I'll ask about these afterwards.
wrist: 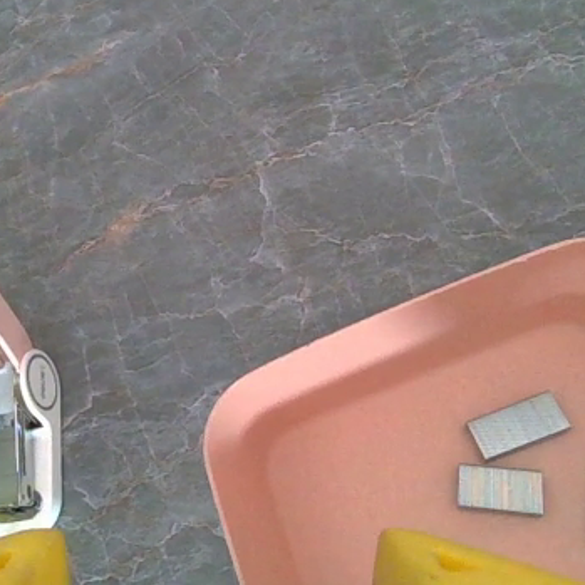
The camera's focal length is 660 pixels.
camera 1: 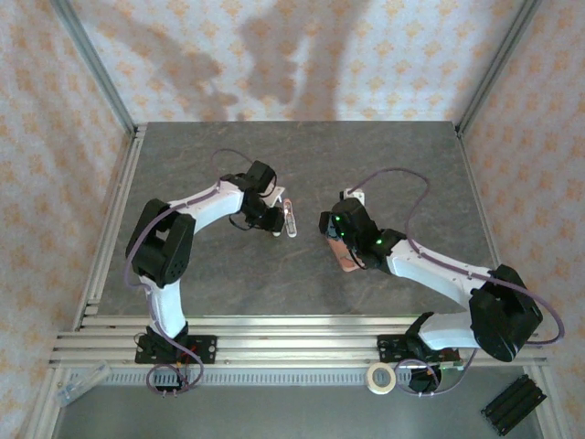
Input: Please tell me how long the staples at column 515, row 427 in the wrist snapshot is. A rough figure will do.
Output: 3 cm
